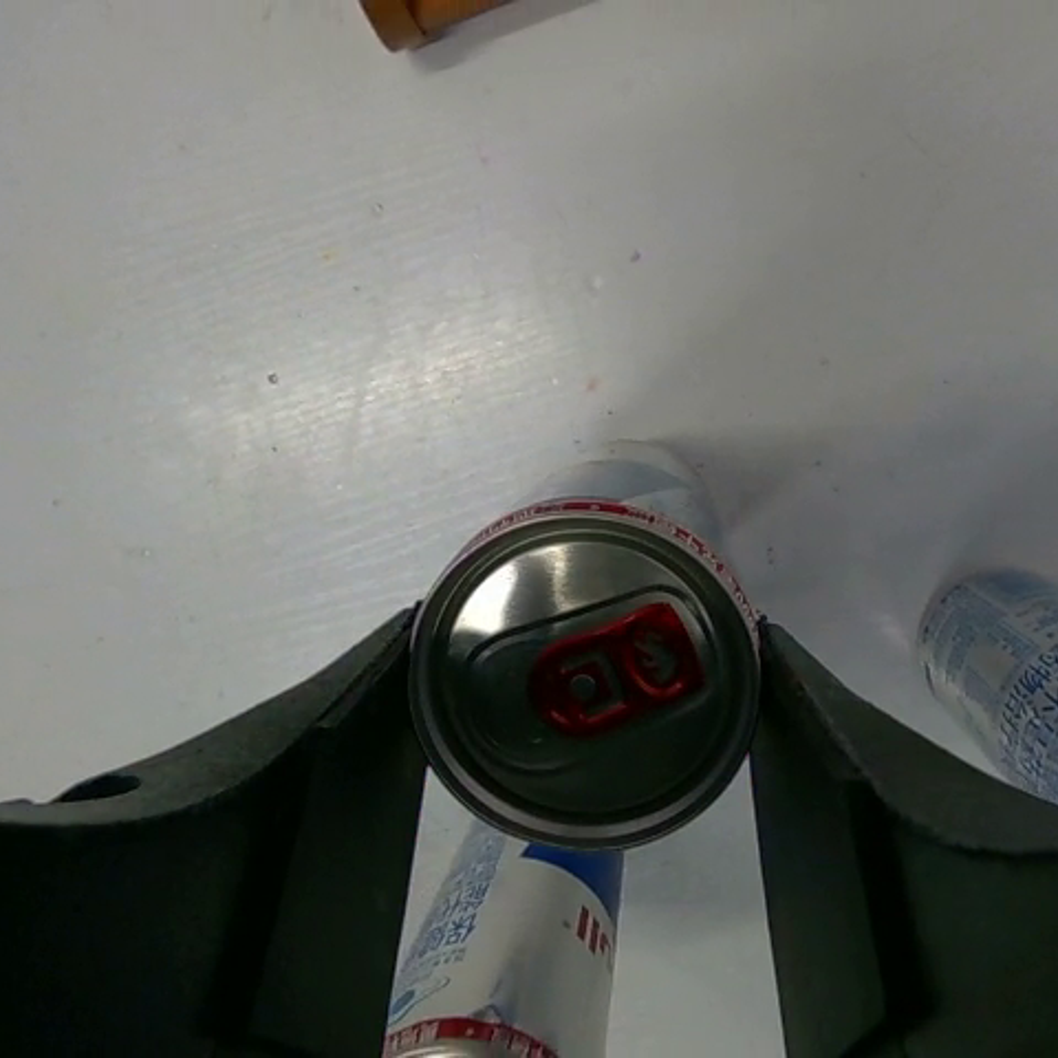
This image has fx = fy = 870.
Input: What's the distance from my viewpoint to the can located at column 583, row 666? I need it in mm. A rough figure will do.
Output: I'd estimate 124 millimetres.
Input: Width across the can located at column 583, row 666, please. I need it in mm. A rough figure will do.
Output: Probably around 51 millimetres.
